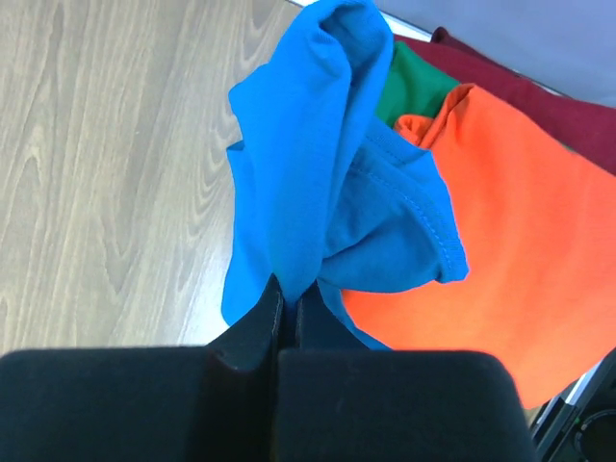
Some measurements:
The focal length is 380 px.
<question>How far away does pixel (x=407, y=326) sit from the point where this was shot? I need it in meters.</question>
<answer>0.277 meters</answer>
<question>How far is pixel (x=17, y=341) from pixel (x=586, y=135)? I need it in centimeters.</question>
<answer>56.0 centimeters</answer>
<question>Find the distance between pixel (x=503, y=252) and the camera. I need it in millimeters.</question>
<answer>266 millimeters</answer>
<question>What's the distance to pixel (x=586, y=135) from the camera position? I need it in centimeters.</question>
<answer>29.2 centimeters</answer>
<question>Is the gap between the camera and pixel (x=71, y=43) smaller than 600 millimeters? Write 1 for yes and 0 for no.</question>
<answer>1</answer>
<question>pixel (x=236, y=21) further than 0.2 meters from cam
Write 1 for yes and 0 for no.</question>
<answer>1</answer>
